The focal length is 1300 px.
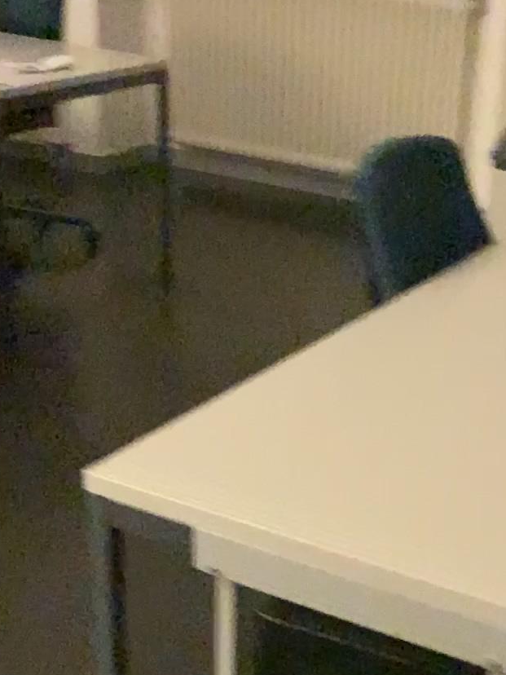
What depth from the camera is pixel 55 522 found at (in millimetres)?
2914

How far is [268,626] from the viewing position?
149 centimetres

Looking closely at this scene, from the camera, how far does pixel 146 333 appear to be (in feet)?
13.3

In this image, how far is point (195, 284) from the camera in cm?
450

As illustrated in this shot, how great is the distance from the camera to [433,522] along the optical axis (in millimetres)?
1436

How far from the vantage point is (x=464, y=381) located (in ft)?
5.97

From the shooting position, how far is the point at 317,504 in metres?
1.47
